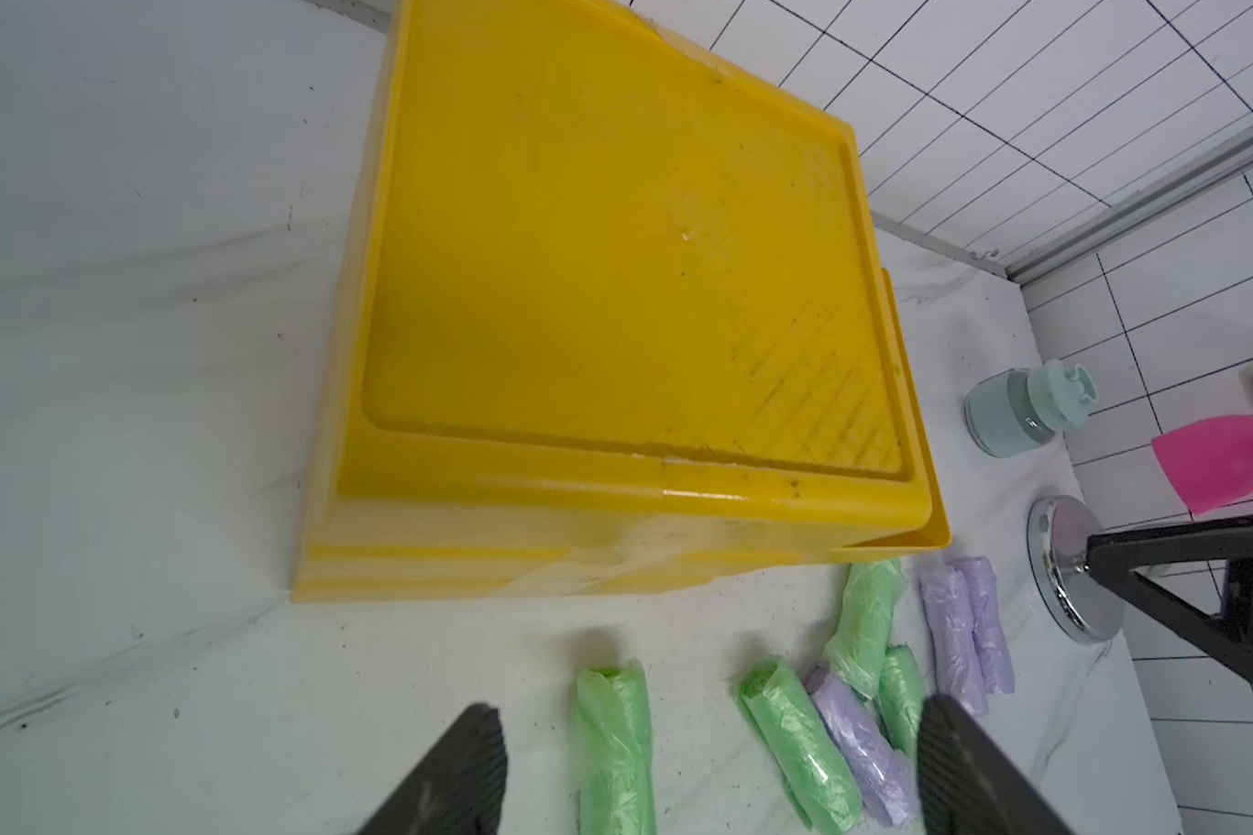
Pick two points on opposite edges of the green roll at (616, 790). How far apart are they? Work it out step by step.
Physical size ≈ 3.8 cm
Endpoints: (579, 793), (652, 789)
Size in pixels = √((652 − 579)² + (793 − 789)²) = 73 px
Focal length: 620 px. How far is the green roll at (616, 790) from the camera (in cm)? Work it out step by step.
Distance = focal length × physical size / size in pixels = 620 × 3.8 / 73 = 32.3 cm
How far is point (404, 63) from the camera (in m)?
0.179
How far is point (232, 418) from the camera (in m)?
0.311
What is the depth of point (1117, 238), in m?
0.815
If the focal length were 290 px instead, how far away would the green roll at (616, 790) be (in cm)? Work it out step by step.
Distance = focal length × physical size / size in pixels = 290 × 3.8 / 73 = 15.1 cm
